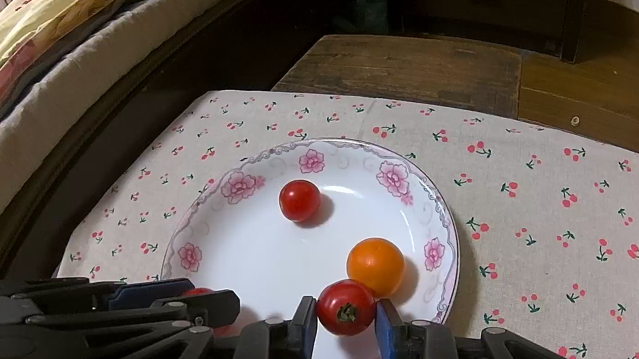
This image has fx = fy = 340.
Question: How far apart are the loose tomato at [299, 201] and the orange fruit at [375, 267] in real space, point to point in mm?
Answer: about 74 millimetres

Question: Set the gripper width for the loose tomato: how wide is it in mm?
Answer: about 28 millimetres

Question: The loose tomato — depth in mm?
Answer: about 224 millimetres

